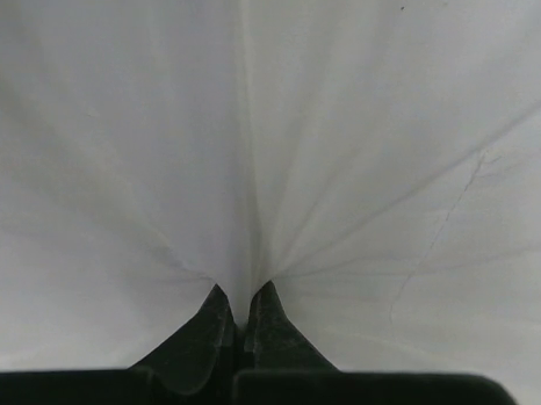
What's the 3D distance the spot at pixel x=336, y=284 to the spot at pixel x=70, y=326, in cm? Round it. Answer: 11 centimetres
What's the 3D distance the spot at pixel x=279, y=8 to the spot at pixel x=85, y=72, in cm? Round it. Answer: 7 centimetres
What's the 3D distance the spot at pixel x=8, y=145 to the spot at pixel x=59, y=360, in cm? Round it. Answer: 9 centimetres
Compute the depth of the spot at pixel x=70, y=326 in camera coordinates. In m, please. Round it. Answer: 0.18 metres
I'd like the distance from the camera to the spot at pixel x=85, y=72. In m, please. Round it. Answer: 0.16 metres
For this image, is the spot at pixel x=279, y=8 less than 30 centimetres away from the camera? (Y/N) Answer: Y
